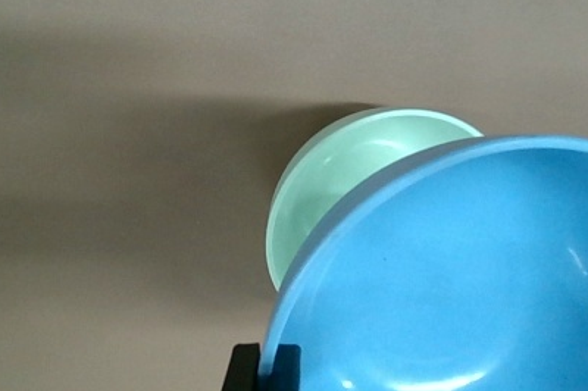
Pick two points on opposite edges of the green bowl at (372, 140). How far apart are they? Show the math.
True size ≈ 10.6 cm
Opposite edges: (266, 234), (431, 110)
Size in the image = √((431 − 266)² + (234 − 110)²) = 206 px
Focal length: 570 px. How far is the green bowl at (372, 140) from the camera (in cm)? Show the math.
Distance from the camera = focal length × true size ÷ size in the image = 570 × 10.6 ÷ 206 = 29.3 cm
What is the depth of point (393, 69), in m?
0.322
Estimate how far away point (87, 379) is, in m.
0.356
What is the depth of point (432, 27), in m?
0.317
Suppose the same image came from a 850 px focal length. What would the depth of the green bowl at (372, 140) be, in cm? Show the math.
Distance from the camera = focal length × true size ÷ size in the image = 850 × 10.6 ÷ 206 = 43.7 cm
